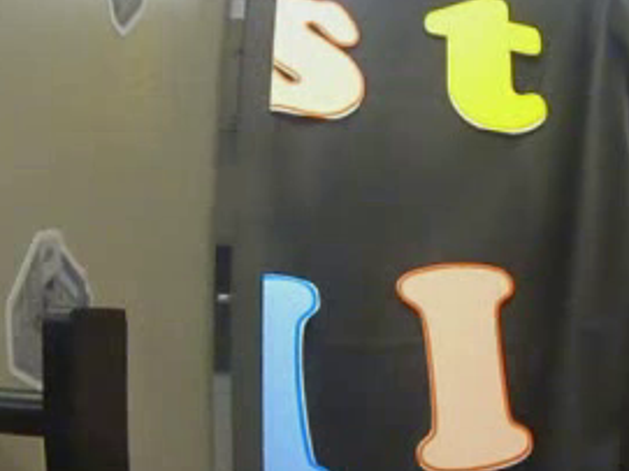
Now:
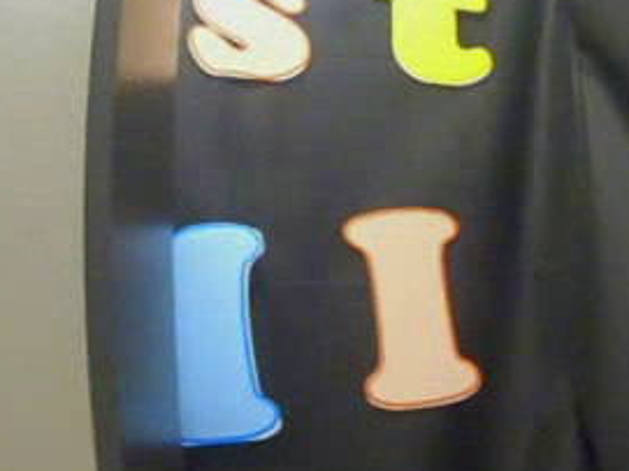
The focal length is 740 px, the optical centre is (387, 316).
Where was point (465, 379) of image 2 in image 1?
[517, 444]
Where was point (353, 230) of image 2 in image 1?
[408, 286]
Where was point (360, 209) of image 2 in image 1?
[416, 264]
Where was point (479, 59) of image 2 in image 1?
[534, 106]
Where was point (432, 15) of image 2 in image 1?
[488, 56]
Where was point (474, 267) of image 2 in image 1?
[526, 327]
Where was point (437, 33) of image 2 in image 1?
[492, 76]
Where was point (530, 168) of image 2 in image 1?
[580, 222]
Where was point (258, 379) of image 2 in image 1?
[312, 444]
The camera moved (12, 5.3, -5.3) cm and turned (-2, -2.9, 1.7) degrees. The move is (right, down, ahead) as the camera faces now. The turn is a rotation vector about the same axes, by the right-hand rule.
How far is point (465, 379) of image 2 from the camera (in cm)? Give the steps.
Match in image 1: (517, 444)
Lens distortion: too large to triangulate
Depth by eye ≈ 103.0 cm
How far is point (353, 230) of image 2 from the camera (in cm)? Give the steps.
Match in image 1: (408, 286)
Lens distortion: too large to triangulate
Depth by eye ≈ 99.5 cm
